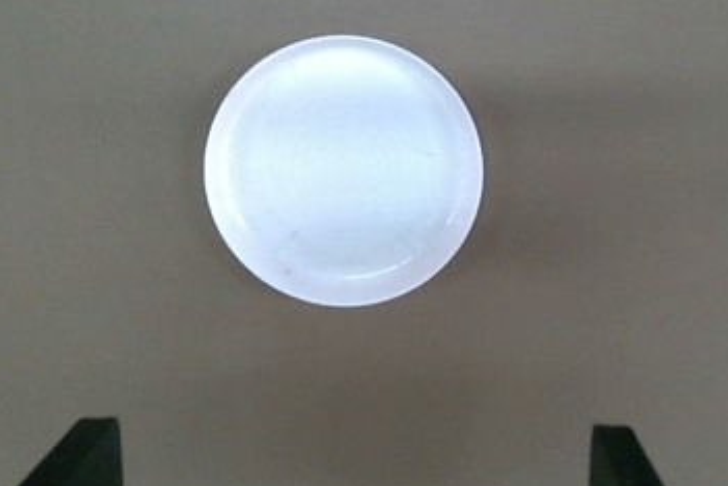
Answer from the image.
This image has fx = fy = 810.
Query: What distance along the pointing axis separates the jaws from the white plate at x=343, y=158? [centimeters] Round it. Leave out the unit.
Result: 39
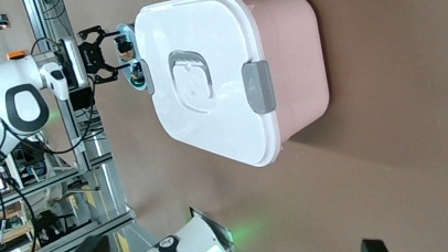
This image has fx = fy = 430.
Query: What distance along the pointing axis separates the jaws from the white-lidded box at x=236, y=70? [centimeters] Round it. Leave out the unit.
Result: 39
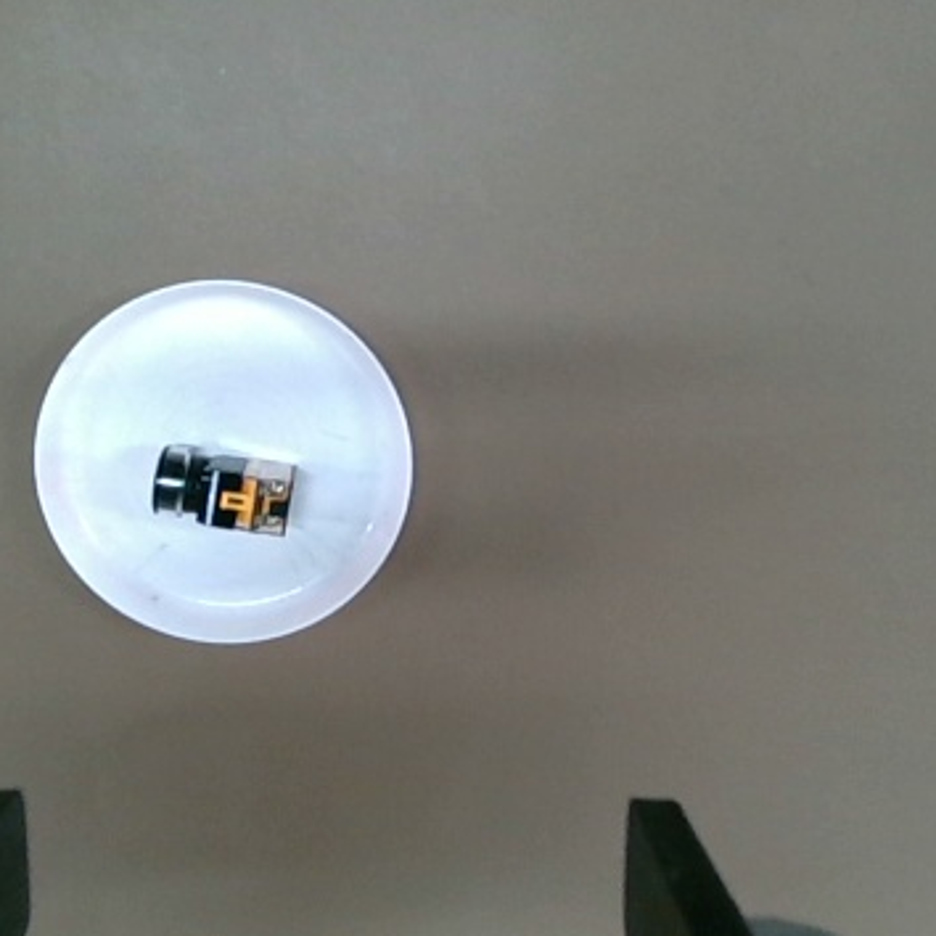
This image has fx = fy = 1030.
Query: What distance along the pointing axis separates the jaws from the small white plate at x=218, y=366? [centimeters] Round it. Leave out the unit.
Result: 36
